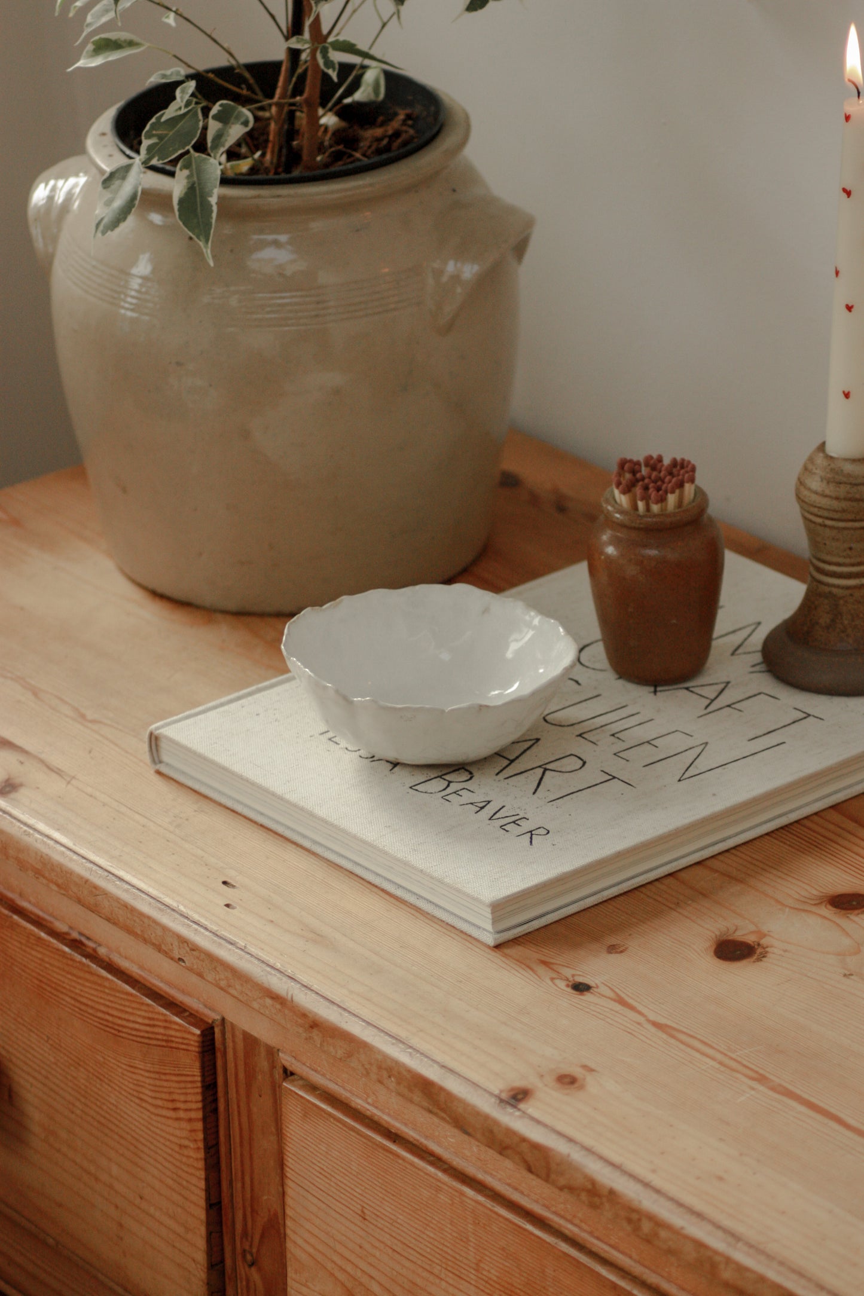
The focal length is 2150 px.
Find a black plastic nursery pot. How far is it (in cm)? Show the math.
Pixel: (267, 83)
Endpoints: (114, 114), (443, 117)
Size in pixels = √((443 − 114)² + (117 − 114)²) = 329 px
Physical size ≈ 18.2 cm
Distance = focal length × physical size ÷ size in pixels = 2150 × 18.2 ÷ 329 = 118.9 cm
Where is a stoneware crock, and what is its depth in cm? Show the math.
Pixel: (290, 371)
Endpoints: (65, 387), (512, 359)
Size in pixels = √((512 − 65)² + (387 − 359)²) = 448 px
Physical size ≈ 23.3 cm
Distance = focal length × physical size ÷ size in pixels = 2150 × 23.3 ÷ 448 = 111.8 cm
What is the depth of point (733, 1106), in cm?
86.1
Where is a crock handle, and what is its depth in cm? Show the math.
Pixel: (470, 250)
Endpoints: (429, 312), (504, 201)
Size in pixels = √((504 − 429)² + (312 − 201)²) = 134 px
Physical size ≈ 7.0 cm
Distance = focal length × physical size ÷ size in pixels = 2150 × 7.0 ÷ 134 = 112.3 cm
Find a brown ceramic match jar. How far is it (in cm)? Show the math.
Pixel: (656, 590)
Endpoints: (653, 514), (658, 683)
Size in pixels = √((658 − 653)² + (683 − 514)²) = 169 px
Physical size ≈ 8.2 cm
Distance = focal length × physical size ÷ size in pixels = 2150 × 8.2 ÷ 169 = 104.3 cm
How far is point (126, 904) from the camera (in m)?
0.971
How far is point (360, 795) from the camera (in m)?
0.998
